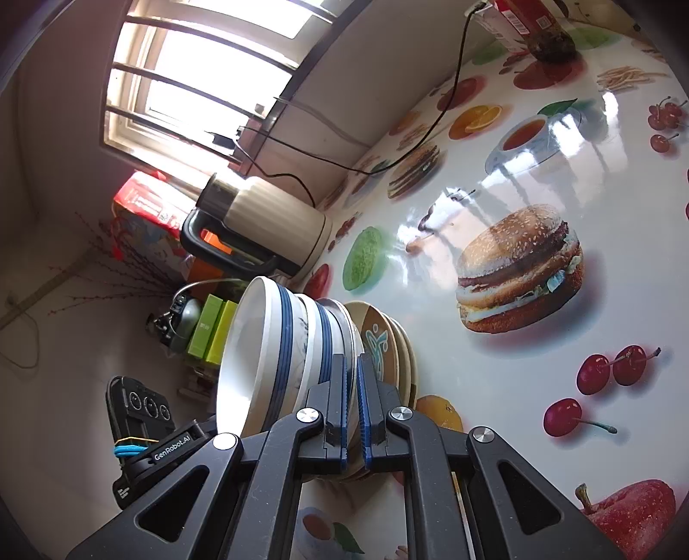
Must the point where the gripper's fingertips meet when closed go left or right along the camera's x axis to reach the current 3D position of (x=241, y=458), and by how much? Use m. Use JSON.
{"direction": "left", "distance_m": 0.031}

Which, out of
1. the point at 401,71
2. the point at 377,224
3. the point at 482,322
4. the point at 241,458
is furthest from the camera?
the point at 401,71

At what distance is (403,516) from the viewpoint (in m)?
0.12

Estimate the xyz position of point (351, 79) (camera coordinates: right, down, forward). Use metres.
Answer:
(0.014, -0.400, 0.378)

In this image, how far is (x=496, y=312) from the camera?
0.14 m

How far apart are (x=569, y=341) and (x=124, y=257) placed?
117.9 cm

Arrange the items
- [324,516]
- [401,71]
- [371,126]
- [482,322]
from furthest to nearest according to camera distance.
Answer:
[371,126] > [401,71] > [324,516] > [482,322]

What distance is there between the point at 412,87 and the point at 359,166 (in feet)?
0.67

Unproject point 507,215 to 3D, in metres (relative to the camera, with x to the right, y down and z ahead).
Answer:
(0.118, -0.055, 0.159)

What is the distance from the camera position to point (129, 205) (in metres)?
0.49

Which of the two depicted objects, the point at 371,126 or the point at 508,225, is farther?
the point at 371,126

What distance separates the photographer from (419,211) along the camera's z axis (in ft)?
0.84

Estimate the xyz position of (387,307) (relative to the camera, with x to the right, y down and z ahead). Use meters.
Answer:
(0.040, 0.013, 0.238)

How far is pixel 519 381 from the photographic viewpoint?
11.2cm

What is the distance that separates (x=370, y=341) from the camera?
19.1 cm

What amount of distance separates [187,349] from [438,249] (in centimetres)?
60.8

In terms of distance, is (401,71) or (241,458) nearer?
(241,458)

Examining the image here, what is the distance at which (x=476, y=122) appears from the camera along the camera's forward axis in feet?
0.73

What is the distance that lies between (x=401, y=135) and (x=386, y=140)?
0.180ft

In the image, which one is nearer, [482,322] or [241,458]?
[241,458]

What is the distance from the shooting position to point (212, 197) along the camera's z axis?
381mm

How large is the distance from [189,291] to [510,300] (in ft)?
2.20

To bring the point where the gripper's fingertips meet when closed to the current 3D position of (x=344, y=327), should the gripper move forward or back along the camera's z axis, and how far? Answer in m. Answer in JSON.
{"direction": "forward", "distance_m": 0.026}

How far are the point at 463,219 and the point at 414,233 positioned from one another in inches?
2.27

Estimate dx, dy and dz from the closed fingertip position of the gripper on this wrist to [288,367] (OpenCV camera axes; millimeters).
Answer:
(-27, -2, -11)

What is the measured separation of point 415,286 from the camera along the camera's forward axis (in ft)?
0.71

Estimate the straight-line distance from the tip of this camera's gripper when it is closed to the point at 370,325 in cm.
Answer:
6.9
